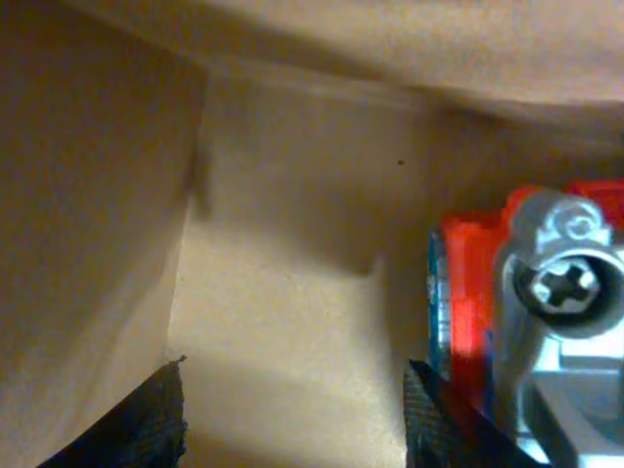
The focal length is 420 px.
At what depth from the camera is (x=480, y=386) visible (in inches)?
3.82

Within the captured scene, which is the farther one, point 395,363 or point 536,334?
point 395,363

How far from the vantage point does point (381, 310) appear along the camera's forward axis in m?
0.126

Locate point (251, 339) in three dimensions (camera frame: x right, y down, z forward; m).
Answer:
(-0.020, 0.034, 0.135)

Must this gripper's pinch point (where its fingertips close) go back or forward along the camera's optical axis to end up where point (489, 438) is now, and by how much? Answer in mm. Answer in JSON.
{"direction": "back", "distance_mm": 30}

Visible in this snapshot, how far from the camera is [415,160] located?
0.384ft

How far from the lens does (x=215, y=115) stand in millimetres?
125

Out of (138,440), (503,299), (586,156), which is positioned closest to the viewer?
(138,440)

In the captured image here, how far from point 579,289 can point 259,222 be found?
3.20 inches

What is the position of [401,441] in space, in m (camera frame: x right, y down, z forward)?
(0.027, 0.064, 0.132)

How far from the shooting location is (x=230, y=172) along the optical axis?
0.127m

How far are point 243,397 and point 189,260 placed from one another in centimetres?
4.9

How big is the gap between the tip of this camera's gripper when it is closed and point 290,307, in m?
0.038

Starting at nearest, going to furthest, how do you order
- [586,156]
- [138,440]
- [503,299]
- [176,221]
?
[138,440]
[503,299]
[586,156]
[176,221]

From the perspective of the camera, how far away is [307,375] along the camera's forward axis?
0.438 feet

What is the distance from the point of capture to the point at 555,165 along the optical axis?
0.365 feet

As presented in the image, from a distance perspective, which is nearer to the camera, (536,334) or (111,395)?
(536,334)

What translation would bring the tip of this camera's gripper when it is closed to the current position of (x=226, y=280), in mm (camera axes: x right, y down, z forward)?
(-20, -20, 38)

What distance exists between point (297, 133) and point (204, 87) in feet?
0.102

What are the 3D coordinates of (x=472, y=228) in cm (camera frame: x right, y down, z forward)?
(3.6, -0.1, 9.7)

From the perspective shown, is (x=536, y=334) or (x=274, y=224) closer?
(x=536, y=334)

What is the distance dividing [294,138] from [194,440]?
10.9 centimetres

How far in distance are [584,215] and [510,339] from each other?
0.028 metres

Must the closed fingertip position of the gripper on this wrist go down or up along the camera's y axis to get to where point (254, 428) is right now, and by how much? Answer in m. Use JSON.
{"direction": "down", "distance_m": 0.031}

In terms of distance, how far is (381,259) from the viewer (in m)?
0.123

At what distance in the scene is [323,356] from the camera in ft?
0.432
